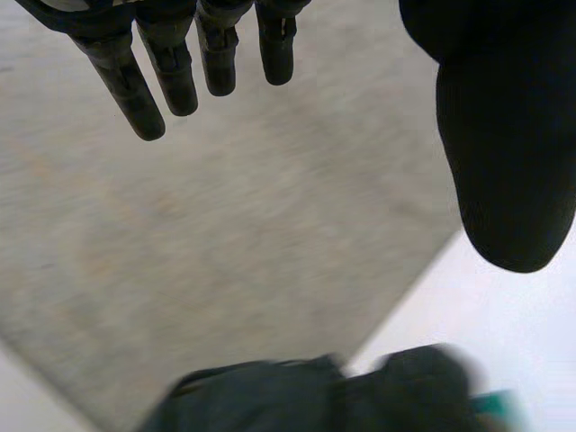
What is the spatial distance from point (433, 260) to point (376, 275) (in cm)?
10.9

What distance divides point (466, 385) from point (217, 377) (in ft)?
0.663

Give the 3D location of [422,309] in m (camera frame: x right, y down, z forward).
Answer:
(0.205, 0.138, 0.540)

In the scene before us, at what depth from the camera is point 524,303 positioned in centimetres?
37.4

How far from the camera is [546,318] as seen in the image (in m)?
0.337

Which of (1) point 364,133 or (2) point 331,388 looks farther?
(1) point 364,133

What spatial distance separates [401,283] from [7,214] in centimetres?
65.3

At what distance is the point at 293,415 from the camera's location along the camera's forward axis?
0.259 meters

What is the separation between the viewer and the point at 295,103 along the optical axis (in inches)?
24.47

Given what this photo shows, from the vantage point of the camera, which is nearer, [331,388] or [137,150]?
[331,388]

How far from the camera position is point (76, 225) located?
0.559 m

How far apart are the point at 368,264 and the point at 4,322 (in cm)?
58.4

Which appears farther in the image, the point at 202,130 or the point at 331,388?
the point at 202,130

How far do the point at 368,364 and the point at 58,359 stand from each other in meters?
0.480

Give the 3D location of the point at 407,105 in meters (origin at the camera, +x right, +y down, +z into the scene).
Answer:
(0.218, -0.209, 0.648)

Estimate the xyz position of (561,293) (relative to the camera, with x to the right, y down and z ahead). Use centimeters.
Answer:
(26.9, 7.4, 34.5)

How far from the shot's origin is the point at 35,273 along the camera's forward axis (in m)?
0.546

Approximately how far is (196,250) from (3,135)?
0.354 metres

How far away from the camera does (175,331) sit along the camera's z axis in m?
0.565

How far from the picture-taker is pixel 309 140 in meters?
0.619

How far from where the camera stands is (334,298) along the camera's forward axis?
1.976 ft
